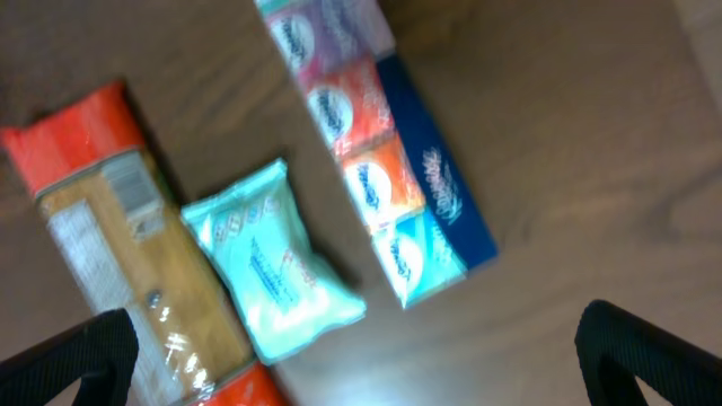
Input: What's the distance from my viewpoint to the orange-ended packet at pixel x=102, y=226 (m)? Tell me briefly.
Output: 0.259 m or so.
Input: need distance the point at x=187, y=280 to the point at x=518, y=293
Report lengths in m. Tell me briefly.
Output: Roughly 0.256 m.
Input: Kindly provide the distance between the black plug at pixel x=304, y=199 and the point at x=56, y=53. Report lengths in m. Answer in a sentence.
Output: I'd need a view that shows the black plug, and this one doesn't.
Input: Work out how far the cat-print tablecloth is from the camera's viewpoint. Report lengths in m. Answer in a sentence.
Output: I don't see a cat-print tablecloth.
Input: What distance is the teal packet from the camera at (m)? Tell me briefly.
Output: 0.262 m, roughly.
